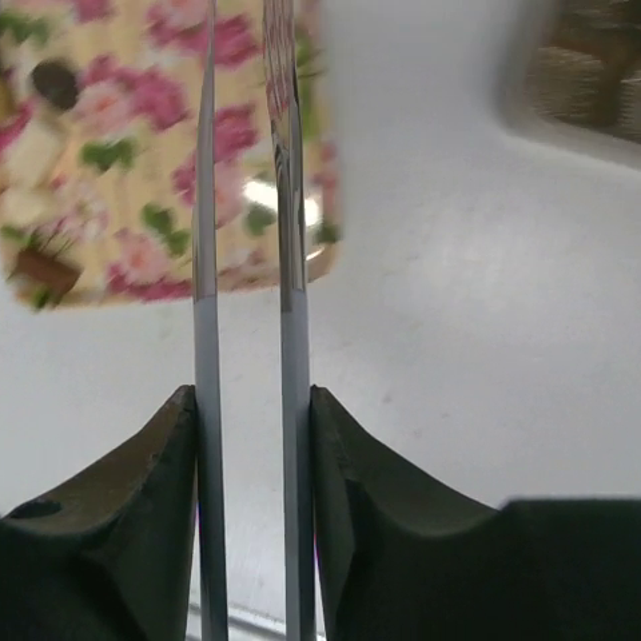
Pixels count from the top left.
Advancing 24 inches: do the gripper fingertips pass the rectangular floral-print tray at (78, 67)? Return a boolean. True
Please indicate whether the rectangular floral-print tray at (78, 67) is to the left or right of the robot's gripper in the image. left
